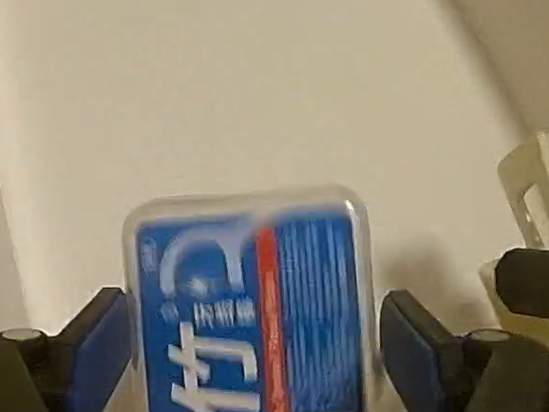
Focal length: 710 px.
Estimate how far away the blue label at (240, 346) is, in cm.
14.9
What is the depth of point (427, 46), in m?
0.35
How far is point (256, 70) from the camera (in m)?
0.32
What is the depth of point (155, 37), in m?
0.32
